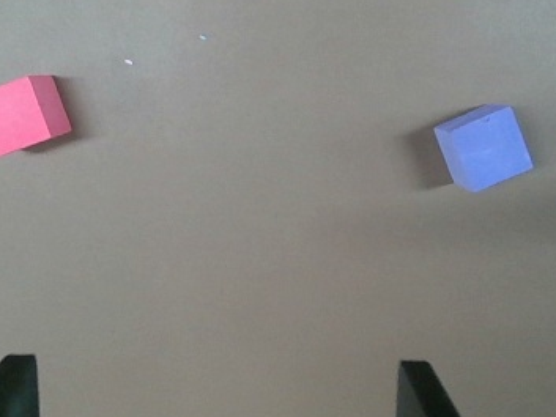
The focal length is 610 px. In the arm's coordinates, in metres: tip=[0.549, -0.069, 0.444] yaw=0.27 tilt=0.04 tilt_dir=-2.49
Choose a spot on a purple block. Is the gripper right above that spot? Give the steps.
Purple block: at (484, 150)
Spot straight below the gripper: (265, 176)
Gap right in the image ≈ 0.197 m
Gap up in the image ≈ 0.029 m
Image right, in the arm's axes = (cos(yaw), sin(yaw)) = (cos(0.27), sin(0.27)) = (0.964, 0.267)
Image up, in the arm's axes = (-sin(yaw), cos(yaw)) = (-0.267, 0.964)
Move = gap right × image right + gap up × image up = 0.197 × (0.964, 0.267) + 0.029 × (-0.267, 0.964) = (0.182, 0.081) m
Goal = tip + move = (0.549, -0.069) + (0.182, 0.081) = (0.731, 0.012) m
Distance to move = √(0.182² + 0.081²) = 0.199 m
Lined up (within 0.02 m)? 0.199 ≥ 0.02, so no
